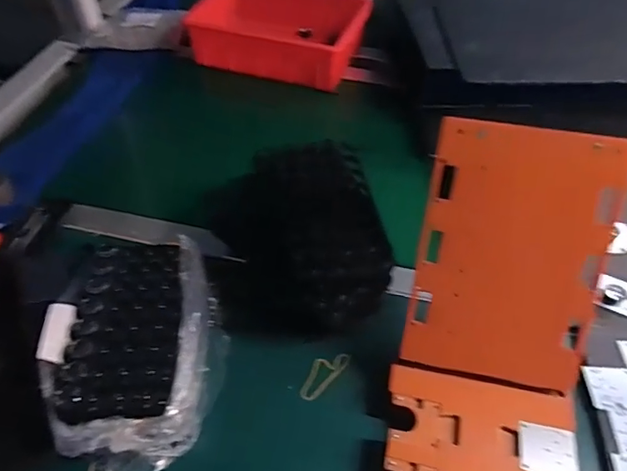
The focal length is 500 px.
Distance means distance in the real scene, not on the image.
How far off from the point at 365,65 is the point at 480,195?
57.9cm

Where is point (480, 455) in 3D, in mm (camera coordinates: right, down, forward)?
(149, 197, 449)

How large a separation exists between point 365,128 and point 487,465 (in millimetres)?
608

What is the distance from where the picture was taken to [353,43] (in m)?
0.876

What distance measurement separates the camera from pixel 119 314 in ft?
1.611

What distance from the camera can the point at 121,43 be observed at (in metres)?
0.931

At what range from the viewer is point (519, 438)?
1.507ft

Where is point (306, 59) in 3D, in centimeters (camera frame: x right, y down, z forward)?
(-1.2, -28.8, 82.1)

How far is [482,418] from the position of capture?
0.472 m

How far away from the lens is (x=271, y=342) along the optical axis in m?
0.540

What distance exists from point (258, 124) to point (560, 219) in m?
0.585

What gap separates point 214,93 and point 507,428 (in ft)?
2.315

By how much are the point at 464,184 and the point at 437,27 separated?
45.2cm

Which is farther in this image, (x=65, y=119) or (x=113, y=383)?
(x=65, y=119)

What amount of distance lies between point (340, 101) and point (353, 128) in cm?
5.4

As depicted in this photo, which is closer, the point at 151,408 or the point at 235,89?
the point at 151,408

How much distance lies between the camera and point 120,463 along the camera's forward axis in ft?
1.502

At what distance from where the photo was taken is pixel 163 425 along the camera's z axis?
0.427 metres

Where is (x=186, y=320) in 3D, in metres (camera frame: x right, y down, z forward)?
(-0.126, 0.084, 0.492)

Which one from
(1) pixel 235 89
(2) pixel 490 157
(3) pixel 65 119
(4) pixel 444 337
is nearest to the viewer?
(2) pixel 490 157

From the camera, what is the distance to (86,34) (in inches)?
37.84

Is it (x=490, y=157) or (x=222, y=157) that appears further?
(x=222, y=157)

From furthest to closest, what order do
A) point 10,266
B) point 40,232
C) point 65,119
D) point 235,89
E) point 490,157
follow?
point 235,89
point 65,119
point 40,232
point 10,266
point 490,157
